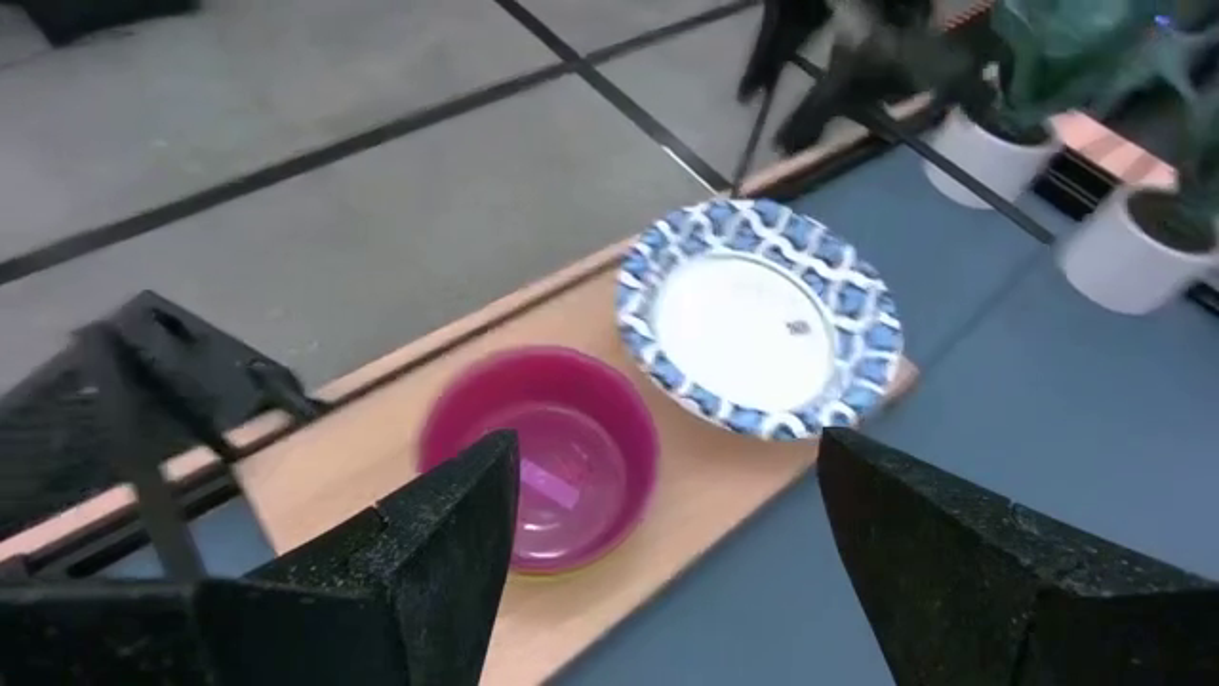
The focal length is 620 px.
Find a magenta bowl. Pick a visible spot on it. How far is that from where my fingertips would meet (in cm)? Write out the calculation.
Where the fingertips would meet: at (672, 457), depth ≈ 11.0 cm
Magenta bowl: at (543, 391), depth ≈ 34.3 cm
Ahead = object depth − fingertip depth = 34.3 − 11.0 = 23.3 cm
Right of the fingertips ≈ -5.0 cm
Down from the fingertips ≈ 0.4 cm
Straight-line distance = √(ahead² + right² + down²) = √(23.3² + (-5.0)² + 0.4²) = 23.8 cm
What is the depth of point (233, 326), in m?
1.338
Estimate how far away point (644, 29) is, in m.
2.175
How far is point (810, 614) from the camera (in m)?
0.385
